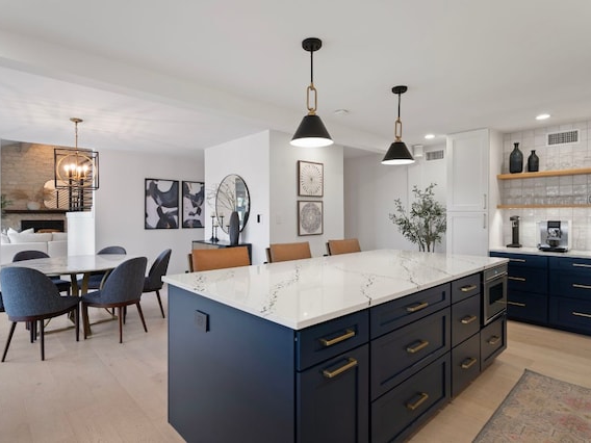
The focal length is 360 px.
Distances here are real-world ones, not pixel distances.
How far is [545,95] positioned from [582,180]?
4.75 ft

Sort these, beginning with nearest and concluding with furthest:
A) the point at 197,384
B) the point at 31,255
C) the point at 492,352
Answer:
the point at 197,384, the point at 492,352, the point at 31,255

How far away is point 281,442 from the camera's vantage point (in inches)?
53.8

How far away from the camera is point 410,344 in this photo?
1.88 m

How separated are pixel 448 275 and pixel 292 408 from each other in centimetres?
139

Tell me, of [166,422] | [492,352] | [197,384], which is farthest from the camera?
[492,352]

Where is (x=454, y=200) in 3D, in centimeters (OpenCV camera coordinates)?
(215, -29, 487)

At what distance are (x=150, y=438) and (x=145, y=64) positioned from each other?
2535 millimetres

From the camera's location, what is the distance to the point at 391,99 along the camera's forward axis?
354 centimetres

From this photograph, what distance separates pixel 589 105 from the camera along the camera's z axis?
366cm

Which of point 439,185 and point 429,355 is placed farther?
point 439,185

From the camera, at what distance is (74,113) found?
3.94 metres

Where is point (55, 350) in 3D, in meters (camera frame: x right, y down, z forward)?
(-2.21, 1.20, 3.29)

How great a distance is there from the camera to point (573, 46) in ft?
8.00

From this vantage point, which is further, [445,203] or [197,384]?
[445,203]

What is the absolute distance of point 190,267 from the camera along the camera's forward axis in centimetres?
254

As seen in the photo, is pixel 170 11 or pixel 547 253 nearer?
pixel 170 11

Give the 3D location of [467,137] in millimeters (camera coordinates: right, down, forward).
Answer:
(2262, -1100, 4720)

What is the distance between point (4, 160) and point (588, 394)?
1181cm

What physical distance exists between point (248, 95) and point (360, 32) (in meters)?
1.43

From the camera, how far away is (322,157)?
5.22 metres

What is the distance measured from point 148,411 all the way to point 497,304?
2677mm

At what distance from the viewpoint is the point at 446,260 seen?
2943 mm
